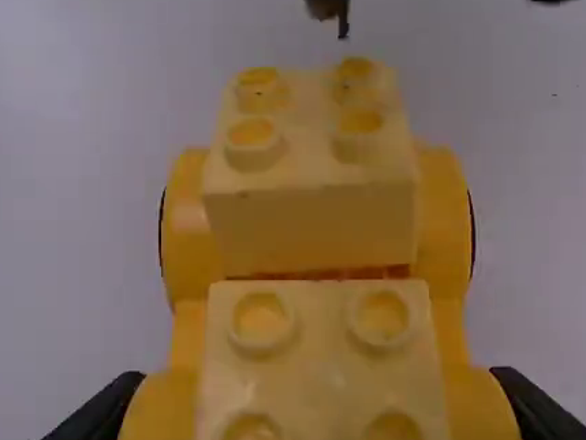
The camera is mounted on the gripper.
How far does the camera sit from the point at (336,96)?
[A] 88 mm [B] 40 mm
A
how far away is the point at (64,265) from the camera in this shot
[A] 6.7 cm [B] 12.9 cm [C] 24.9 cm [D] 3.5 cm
B
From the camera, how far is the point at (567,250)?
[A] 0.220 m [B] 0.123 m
B
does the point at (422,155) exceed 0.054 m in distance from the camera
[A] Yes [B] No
A
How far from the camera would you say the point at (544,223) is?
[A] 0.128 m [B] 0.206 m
A
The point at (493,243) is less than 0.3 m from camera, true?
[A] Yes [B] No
A
